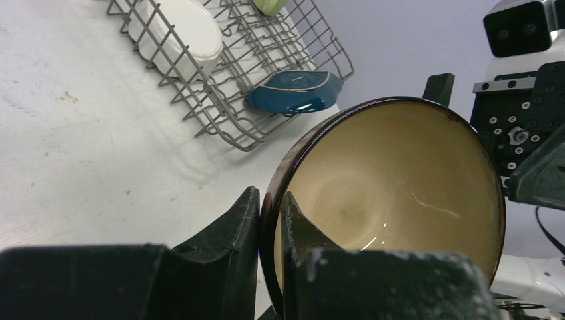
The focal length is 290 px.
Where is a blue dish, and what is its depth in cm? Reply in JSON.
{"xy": [299, 91], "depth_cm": 48.0}
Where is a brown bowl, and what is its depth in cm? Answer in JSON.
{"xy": [387, 173], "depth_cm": 16.9}
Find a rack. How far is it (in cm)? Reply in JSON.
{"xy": [269, 43], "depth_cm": 64.4}
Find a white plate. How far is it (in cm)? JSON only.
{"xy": [187, 15], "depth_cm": 42.1}
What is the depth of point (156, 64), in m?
0.41
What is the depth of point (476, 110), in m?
0.26
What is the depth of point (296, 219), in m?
0.10
